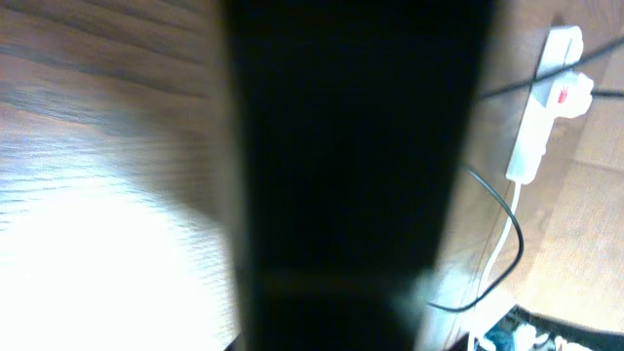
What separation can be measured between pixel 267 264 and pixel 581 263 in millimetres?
894

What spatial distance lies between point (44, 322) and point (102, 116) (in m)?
0.092

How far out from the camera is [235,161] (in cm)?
16.9

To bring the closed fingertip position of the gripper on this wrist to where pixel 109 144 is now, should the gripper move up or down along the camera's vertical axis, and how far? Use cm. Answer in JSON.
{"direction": "up", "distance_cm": 4.7}

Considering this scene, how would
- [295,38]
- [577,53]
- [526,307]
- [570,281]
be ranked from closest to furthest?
[295,38]
[577,53]
[570,281]
[526,307]

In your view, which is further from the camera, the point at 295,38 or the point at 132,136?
the point at 295,38

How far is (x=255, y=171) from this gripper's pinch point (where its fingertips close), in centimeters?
9.1

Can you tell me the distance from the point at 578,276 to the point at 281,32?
3.132 ft

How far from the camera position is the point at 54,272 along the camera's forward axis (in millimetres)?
131

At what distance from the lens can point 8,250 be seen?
11.9 centimetres

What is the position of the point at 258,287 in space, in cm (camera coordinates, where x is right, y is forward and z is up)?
(-3.6, 20.5, -7.2)

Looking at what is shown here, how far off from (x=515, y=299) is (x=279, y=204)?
89.3 cm

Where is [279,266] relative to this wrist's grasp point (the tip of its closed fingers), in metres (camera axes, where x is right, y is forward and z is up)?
(-0.021, 0.107, -0.024)

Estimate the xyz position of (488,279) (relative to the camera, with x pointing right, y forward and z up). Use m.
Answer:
(0.323, 0.581, -0.191)

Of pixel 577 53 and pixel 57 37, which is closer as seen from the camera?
pixel 57 37

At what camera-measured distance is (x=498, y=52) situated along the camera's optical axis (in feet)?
1.087

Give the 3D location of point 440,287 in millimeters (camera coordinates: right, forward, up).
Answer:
(172, 429, -151)

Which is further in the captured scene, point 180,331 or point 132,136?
point 180,331

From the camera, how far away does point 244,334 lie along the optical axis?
21.2 cm

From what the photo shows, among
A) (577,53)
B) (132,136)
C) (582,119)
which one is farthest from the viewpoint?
(582,119)

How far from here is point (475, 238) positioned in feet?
1.526

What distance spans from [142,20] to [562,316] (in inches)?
41.71

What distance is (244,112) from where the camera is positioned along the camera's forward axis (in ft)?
0.529

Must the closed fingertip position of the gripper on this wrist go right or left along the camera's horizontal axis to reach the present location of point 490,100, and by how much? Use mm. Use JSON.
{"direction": "right", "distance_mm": 201}

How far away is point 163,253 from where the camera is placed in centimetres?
16.0

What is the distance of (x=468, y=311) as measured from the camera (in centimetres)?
56.3

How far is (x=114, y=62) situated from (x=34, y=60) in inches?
0.93
